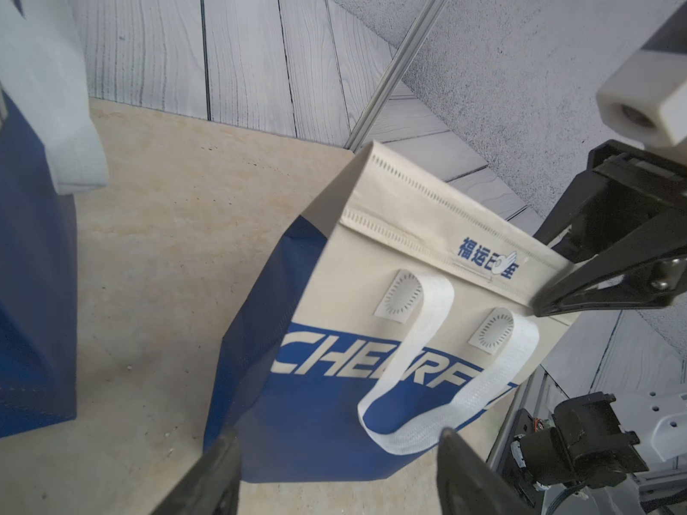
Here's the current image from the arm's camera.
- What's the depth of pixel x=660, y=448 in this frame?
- about 33 cm
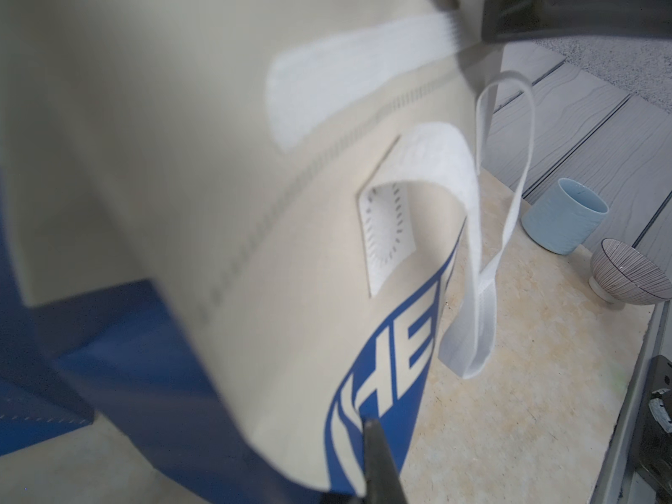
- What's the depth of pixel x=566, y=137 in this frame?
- about 54 cm
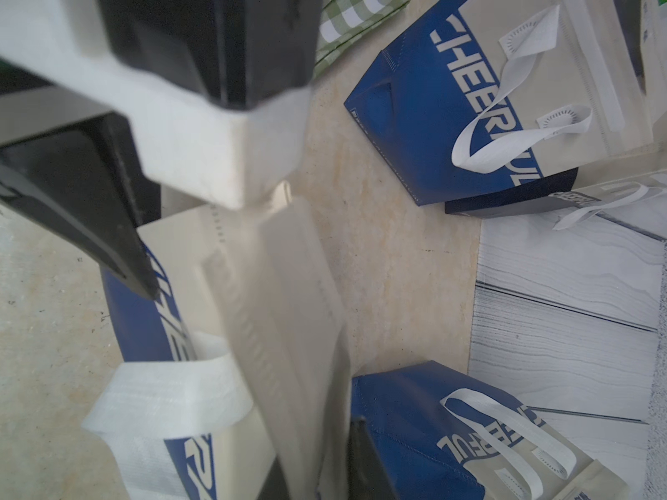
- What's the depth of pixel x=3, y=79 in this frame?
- about 7 cm
